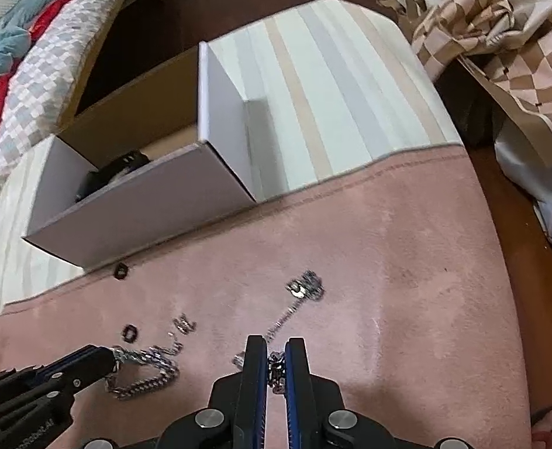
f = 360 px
**So how far is point (415, 343) from point (90, 240) in centimeters? Digits only.**
24.3

**Tell me the distance from the viewpoint to point (162, 30). In centimeters, please. Digits only.**
158.5

**How much depth separates point (288, 197) from point (520, 85) in centimeters? Digits only.**
24.6

**Give me the range from the camera to point (415, 343). In centimeters, please. Digits only.**
17.5

**Please tell me the depth of point (90, 240) as seen from the camera. In centimeters, please. Digits only.**
25.9

